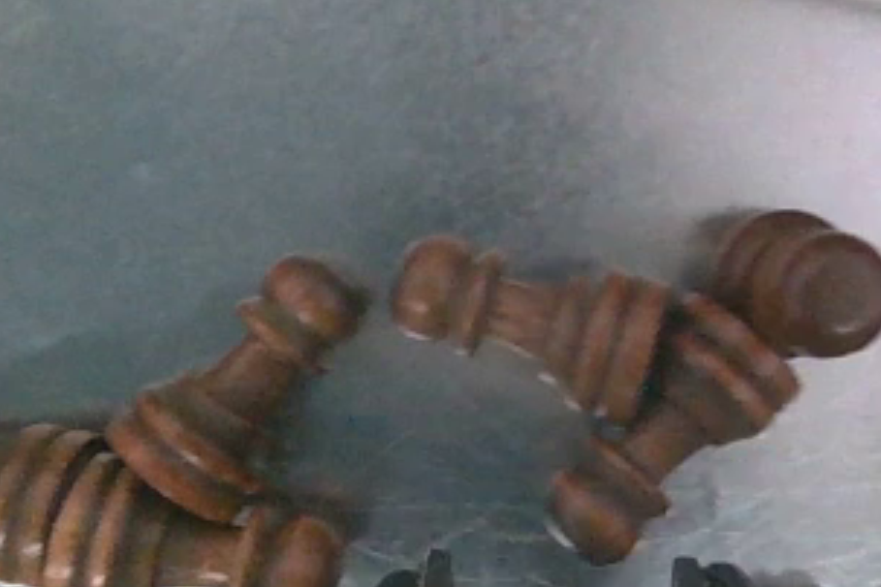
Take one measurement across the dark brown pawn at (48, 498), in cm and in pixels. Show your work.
Real span ≈ 1.5 cm
Edges: (20, 585), (70, 431)
Apparent span = √((70 - 20)² + (585 - 431)²) = 162 px
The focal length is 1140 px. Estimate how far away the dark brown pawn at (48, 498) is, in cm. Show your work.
Distance from the camera = focal length × real span / apparent span = 1140 × 1.5 / 162 = 10.6 cm
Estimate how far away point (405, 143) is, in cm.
12.6
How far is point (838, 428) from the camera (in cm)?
12.6
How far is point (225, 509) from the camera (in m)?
0.11
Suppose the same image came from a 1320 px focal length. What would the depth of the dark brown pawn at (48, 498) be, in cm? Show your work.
Distance from the camera = focal length × real span / apparent span = 1320 × 1.5 / 162 = 12.2 cm
